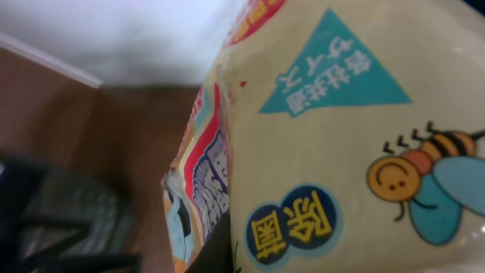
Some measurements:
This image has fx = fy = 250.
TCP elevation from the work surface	233 mm
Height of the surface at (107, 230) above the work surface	32 mm
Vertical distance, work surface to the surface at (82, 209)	90 mm
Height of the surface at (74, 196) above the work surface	104 mm
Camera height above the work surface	316 mm
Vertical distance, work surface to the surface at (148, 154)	0 mm
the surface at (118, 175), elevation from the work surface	0 mm
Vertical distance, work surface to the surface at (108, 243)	17 mm
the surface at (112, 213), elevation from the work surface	25 mm
